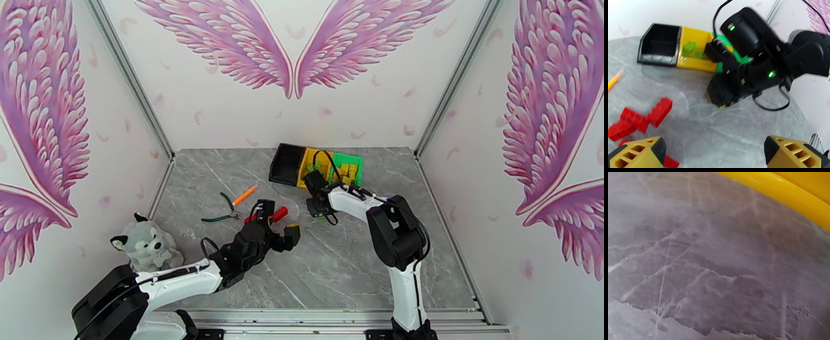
Of the pair the spot at pixel <673, 179> and the spot at pixel <768, 178>, the one farther out is the spot at pixel <673, 179>.
Of the pair the spot at pixel <766, 256> and the spot at pixel <778, 194>, the one farther out is the spot at pixel <766, 256>.
From the lens, the spot at pixel <705, 325> is about 95 mm away.
The estimated distance from the spot at pixel <712, 334> to the spot at pixel <766, 256> is 41 mm.
The estimated depth of the spot at pixel <707, 252> from the camera is 98 mm.
Measured from the camera, the spot at pixel <712, 334> is 95 mm away.
